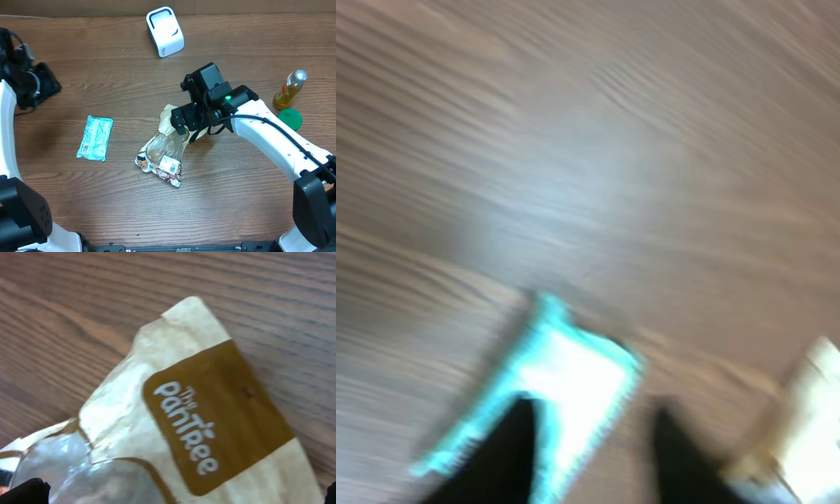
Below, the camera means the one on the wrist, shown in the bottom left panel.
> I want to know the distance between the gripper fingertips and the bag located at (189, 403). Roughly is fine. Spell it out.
sixty-one millimetres
